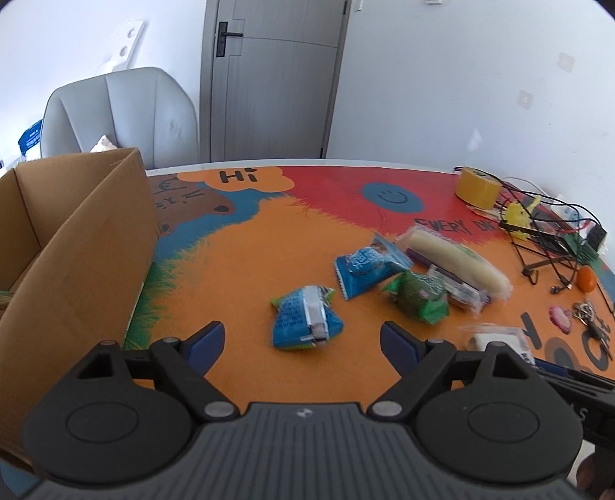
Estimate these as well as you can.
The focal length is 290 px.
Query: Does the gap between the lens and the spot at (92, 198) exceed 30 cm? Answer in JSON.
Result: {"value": false}
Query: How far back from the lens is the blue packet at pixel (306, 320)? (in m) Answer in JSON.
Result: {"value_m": 0.178}
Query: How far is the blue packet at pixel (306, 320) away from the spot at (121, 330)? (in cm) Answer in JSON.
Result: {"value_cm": 11.6}
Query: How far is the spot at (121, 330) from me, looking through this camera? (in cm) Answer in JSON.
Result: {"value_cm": 14.2}
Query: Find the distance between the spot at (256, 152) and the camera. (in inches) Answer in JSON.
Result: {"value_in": 72.6}
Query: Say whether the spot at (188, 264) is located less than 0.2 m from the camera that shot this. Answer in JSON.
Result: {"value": false}
